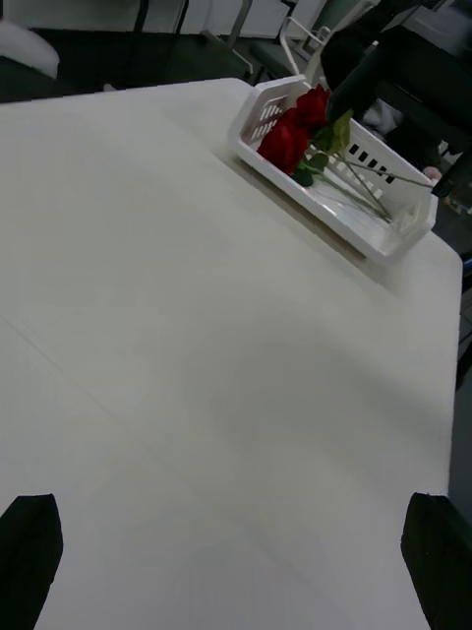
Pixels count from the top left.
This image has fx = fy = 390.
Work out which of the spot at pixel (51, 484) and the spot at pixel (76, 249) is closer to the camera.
the spot at pixel (51, 484)
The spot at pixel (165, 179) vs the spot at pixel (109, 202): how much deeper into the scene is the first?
8.3cm
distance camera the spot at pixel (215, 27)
343.7cm
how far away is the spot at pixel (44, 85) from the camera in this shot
187.1cm
